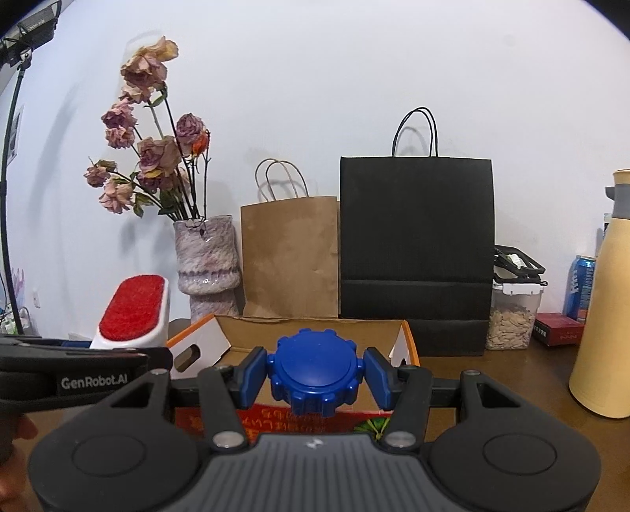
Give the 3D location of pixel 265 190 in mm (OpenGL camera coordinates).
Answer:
(-108, 200, -593)

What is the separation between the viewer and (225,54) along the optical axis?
0.529 m

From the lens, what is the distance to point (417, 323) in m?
0.461

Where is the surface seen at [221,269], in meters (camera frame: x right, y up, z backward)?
(-0.184, 0.030, -0.550)

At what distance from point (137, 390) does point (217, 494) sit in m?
0.052

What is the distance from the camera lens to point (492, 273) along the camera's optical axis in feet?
1.348

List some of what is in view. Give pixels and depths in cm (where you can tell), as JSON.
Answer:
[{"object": "lint brush", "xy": [133, 310], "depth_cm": 18.8}, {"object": "blue ridged cap", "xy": [315, 371], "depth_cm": 13.4}, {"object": "box", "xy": [256, 333], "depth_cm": 49.4}, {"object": "seed container", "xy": [512, 315], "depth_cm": 42.6}, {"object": "cream thermos", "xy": [601, 315]}, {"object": "blue can", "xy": [578, 284]}]

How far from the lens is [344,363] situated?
0.139 m

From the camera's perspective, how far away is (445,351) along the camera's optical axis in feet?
1.494

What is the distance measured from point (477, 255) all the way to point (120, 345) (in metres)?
0.468

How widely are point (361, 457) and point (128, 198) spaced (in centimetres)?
60.0

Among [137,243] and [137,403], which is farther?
[137,243]

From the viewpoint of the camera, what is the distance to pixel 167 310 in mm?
213

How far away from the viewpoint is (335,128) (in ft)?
1.731

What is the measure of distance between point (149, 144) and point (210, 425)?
0.498m

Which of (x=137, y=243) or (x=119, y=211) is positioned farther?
(x=137, y=243)

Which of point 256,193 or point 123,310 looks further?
point 256,193

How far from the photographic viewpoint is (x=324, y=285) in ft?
1.728
